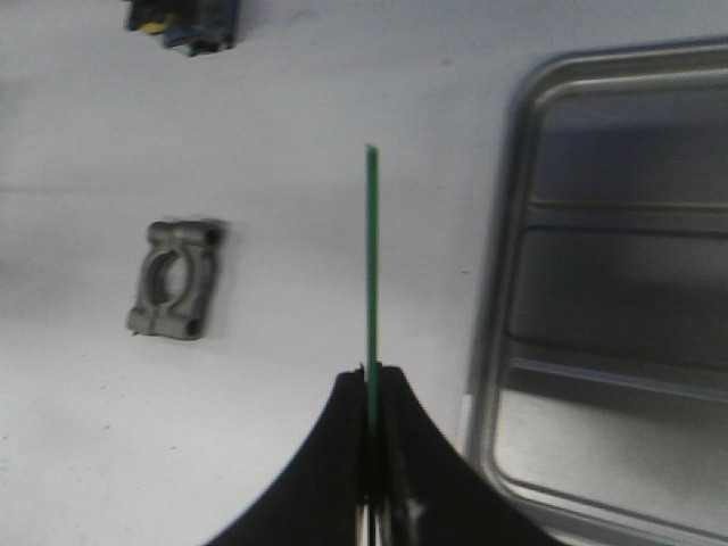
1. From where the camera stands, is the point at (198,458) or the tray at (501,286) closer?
Closer: the tray at (501,286)
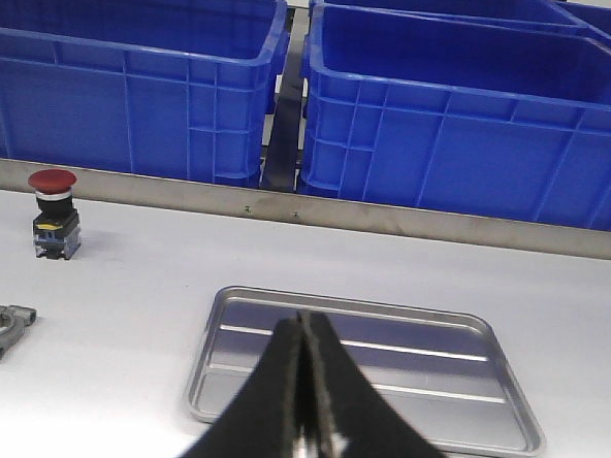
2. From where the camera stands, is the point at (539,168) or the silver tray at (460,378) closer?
Closer: the silver tray at (460,378)
